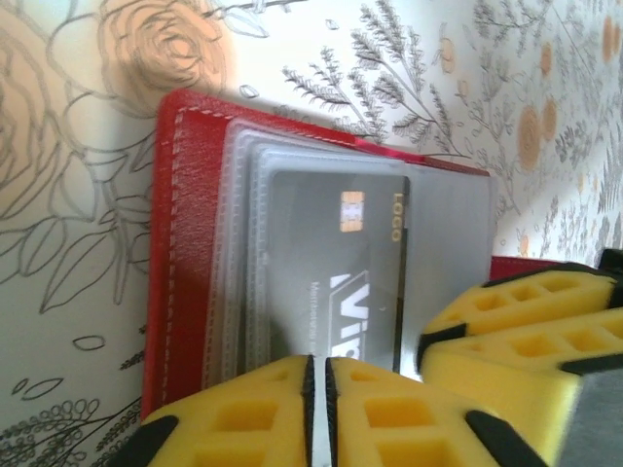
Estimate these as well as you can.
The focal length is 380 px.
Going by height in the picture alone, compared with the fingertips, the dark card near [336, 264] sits higher.
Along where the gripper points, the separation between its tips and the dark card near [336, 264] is 0.8 in.
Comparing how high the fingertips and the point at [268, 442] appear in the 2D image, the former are higher.
